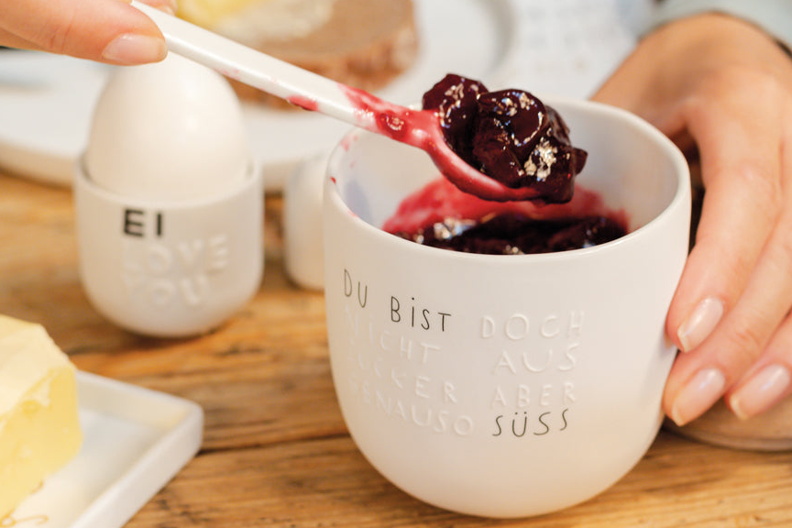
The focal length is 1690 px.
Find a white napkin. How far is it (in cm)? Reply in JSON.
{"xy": [569, 11], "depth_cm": 70.7}
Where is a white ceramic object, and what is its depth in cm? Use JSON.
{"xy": [505, 331], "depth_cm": 38.2}
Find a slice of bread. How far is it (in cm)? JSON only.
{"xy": [296, 14], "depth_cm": 68.1}
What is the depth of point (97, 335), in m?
0.48
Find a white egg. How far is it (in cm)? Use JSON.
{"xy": [168, 133], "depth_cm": 46.3}
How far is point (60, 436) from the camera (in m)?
0.42
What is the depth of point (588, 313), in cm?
38.4
